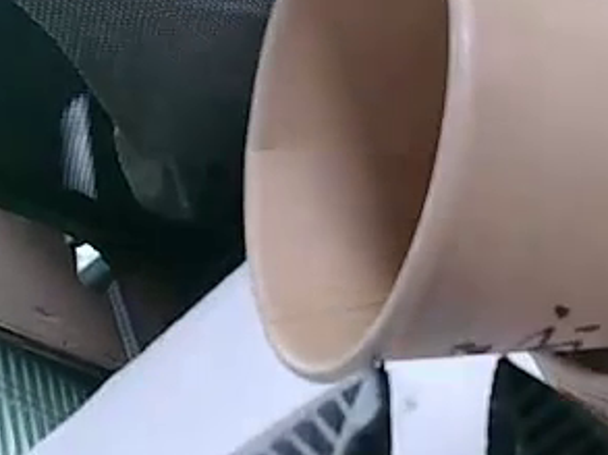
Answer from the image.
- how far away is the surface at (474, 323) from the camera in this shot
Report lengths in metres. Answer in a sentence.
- The surface at (474, 323) appears at a camera distance of 0.123 metres.
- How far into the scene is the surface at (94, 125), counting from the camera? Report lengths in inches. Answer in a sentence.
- Relative to the camera, the surface at (94, 125) sits at a depth of 28.9 inches.
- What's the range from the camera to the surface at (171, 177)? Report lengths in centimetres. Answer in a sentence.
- In this image, the depth of the surface at (171, 177) is roughly 71.3 centimetres.
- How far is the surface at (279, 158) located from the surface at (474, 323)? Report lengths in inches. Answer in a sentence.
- The 3D distance between the surface at (279, 158) and the surface at (474, 323) comes to 2.3 inches.
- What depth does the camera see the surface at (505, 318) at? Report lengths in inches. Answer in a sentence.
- The surface at (505, 318) is at a depth of 4.9 inches.
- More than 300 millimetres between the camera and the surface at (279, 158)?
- No.
